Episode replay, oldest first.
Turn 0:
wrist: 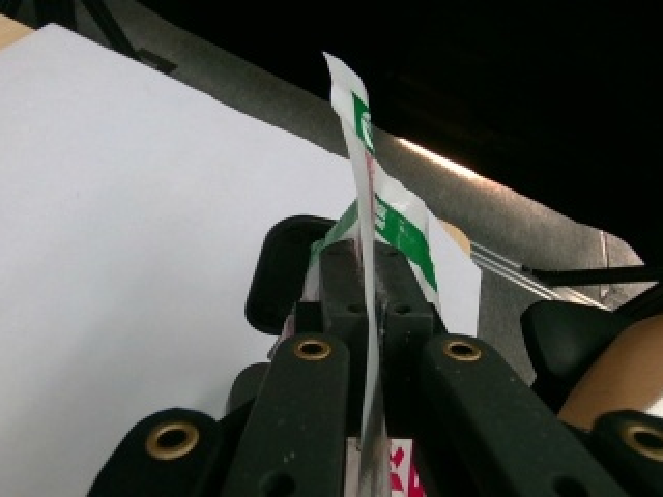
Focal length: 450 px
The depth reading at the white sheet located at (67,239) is 0.33 metres.
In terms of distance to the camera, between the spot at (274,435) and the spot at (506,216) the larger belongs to the spot at (506,216).
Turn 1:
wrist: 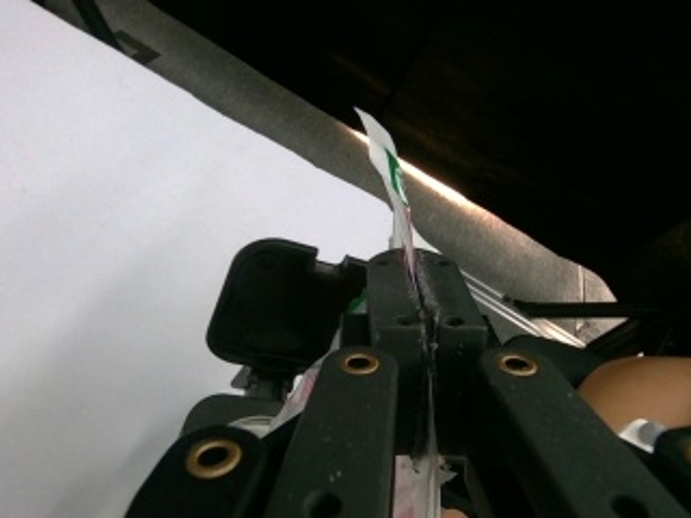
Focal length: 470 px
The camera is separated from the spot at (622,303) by 1.38 metres.
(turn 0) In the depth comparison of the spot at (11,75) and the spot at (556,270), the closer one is the spot at (11,75).
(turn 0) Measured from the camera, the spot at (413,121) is 1.41 metres away.
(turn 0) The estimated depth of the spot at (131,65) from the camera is 0.46 metres.
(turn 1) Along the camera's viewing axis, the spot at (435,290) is 0.09 metres out.
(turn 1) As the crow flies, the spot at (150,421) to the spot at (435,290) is 0.25 metres.
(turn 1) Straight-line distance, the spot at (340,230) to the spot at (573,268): 1.59 metres.
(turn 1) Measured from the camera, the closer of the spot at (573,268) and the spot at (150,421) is the spot at (150,421).
